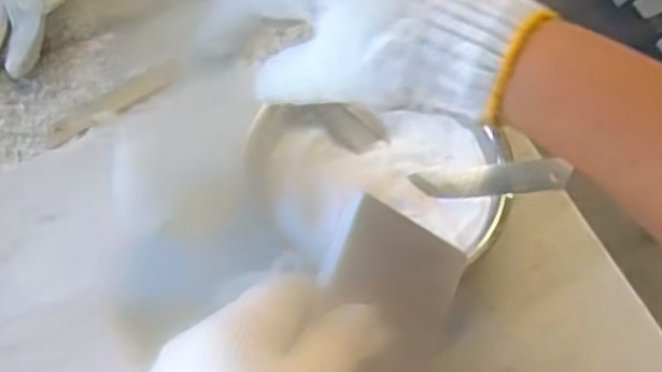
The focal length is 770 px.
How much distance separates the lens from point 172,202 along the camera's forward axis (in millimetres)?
470

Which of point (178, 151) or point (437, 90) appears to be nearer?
point (437, 90)

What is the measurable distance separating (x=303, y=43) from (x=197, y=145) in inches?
6.70

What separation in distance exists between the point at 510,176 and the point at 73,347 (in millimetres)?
257

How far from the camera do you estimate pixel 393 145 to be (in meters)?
0.478

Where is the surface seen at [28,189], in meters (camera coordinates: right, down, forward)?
(-0.196, 0.002, 0.483)

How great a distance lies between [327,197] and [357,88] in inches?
5.06

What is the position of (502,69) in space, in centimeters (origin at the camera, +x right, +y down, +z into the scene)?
(6.5, -4.5, 30.1)

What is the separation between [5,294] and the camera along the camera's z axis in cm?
44.6

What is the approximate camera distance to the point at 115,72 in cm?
53.3

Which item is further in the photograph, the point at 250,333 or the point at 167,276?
the point at 167,276

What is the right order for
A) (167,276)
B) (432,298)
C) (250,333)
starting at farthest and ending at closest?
(167,276)
(432,298)
(250,333)

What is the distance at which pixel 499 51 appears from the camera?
302 mm

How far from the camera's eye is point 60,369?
368mm

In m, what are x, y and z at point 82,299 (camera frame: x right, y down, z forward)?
(-0.129, 0.059, 0.389)

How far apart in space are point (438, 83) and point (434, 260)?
114 millimetres

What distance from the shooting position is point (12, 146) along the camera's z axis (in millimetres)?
501

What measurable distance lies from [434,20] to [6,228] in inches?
12.10

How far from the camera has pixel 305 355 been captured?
1.041 feet

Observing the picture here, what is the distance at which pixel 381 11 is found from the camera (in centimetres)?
31.1

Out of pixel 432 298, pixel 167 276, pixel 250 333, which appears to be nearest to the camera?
pixel 250 333

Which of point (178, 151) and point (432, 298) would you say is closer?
point (432, 298)

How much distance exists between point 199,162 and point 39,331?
6.00 inches
